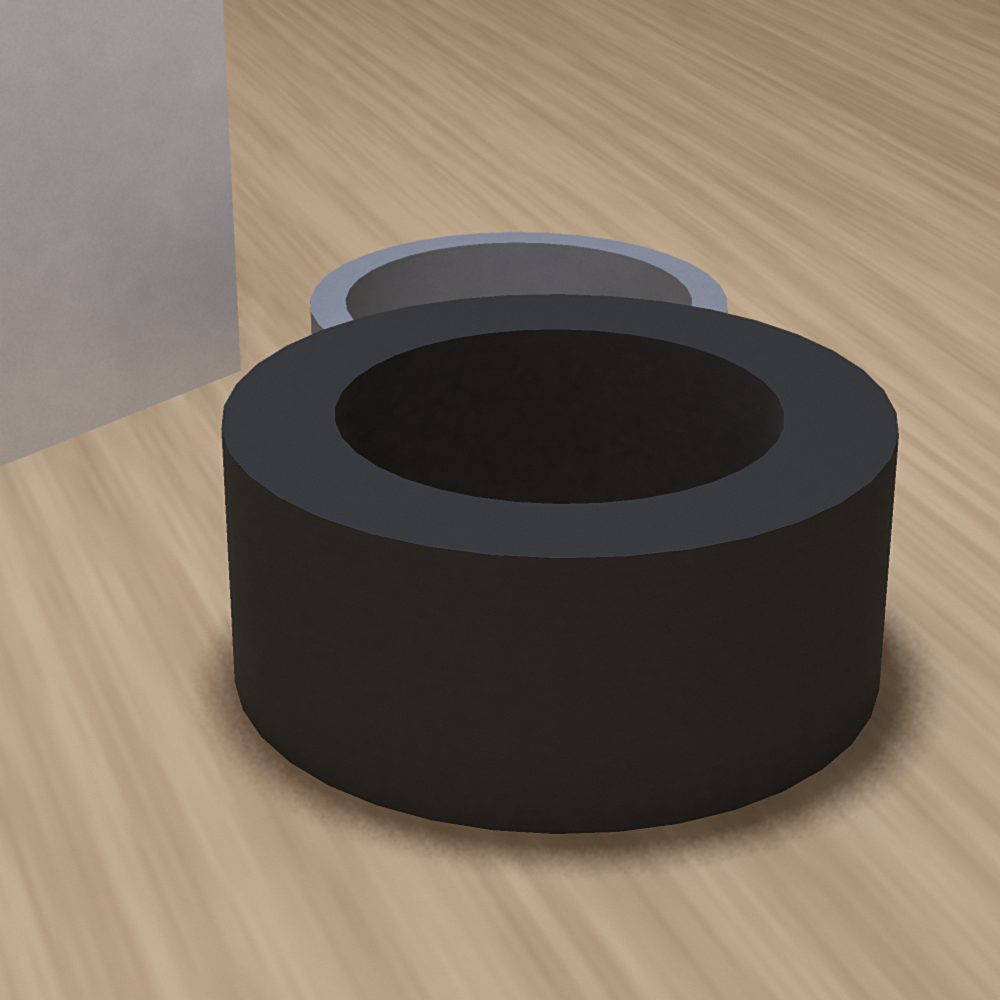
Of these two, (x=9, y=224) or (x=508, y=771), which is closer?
(x=508, y=771)

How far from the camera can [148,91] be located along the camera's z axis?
0.502m

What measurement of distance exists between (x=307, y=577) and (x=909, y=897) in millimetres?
104

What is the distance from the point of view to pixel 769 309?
58.4cm

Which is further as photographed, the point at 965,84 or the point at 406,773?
the point at 965,84

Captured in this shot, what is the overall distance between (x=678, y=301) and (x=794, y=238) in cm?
10.9

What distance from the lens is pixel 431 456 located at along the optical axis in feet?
1.440

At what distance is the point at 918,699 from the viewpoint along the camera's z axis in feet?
1.342

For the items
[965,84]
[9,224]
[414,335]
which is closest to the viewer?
[414,335]

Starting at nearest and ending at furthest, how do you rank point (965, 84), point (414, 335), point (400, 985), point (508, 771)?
1. point (400, 985)
2. point (508, 771)
3. point (414, 335)
4. point (965, 84)

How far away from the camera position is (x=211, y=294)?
533 millimetres

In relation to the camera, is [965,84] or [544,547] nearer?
[544,547]

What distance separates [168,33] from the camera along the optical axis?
502 millimetres

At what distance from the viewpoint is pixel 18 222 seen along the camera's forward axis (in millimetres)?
484

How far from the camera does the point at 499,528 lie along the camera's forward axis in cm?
36.0

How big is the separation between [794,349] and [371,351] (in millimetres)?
76

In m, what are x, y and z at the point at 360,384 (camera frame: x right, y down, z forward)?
(-0.024, -0.020, 0.417)

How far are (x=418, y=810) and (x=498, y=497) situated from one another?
0.090 meters

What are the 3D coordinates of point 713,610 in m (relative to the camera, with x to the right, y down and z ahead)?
(0.032, 0.017, 0.360)

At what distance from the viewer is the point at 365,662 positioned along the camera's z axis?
368 mm

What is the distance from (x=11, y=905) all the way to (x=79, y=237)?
18.6 cm

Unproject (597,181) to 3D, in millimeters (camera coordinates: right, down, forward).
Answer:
(28, -91, 679)

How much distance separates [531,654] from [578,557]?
0.058ft
